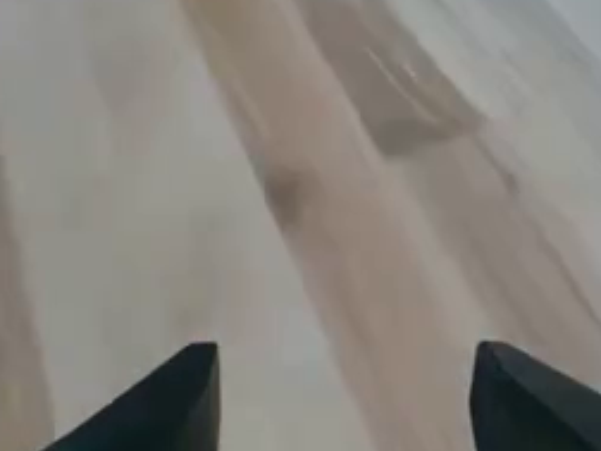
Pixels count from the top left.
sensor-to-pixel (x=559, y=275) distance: 23.1 cm
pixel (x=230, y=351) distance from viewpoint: 23.1 cm
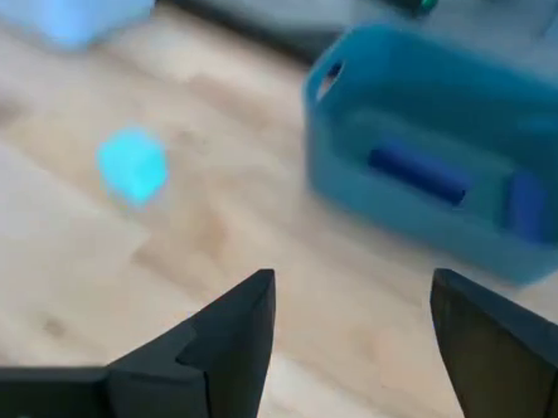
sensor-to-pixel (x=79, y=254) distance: 25.2 cm
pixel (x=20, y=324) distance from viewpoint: 22.3 cm
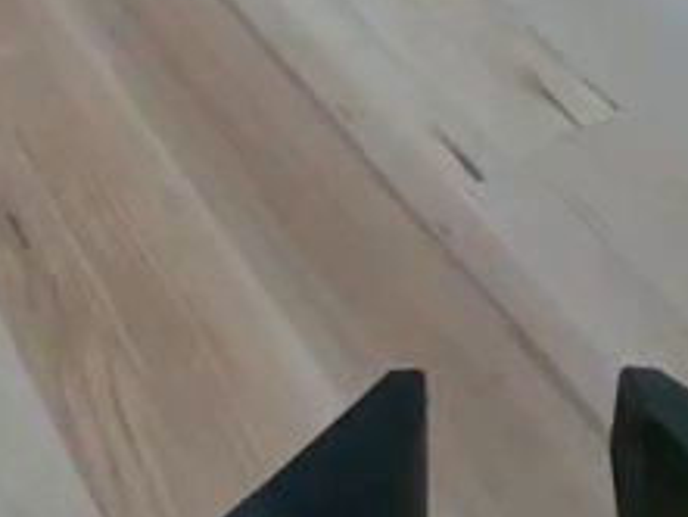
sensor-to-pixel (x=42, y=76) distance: 22.8 cm
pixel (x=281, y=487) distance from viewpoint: 7.8 cm
